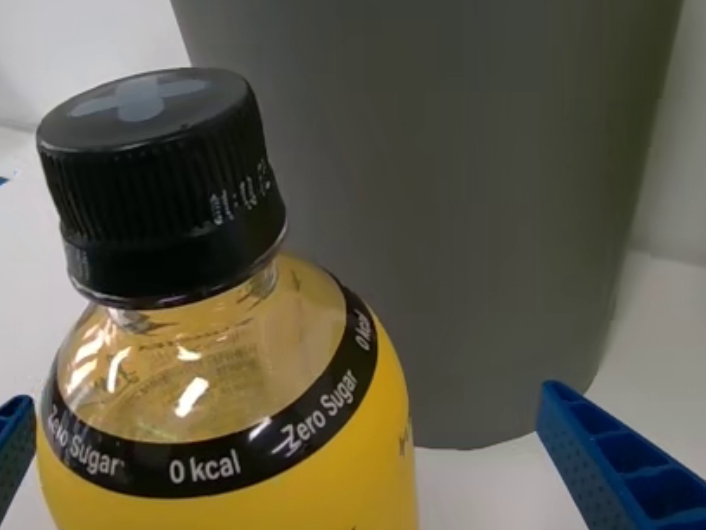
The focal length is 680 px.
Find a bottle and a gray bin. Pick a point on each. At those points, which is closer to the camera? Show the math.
Bottle: at (234, 465), depth ≈ 8.9 cm
Gray bin: at (462, 84), depth ≈ 19.4 cm
Depths: 8.9 < 19.4
Closer to the camera: bottle
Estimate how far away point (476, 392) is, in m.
0.267
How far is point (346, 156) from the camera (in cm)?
21.5
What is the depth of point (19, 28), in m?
0.631
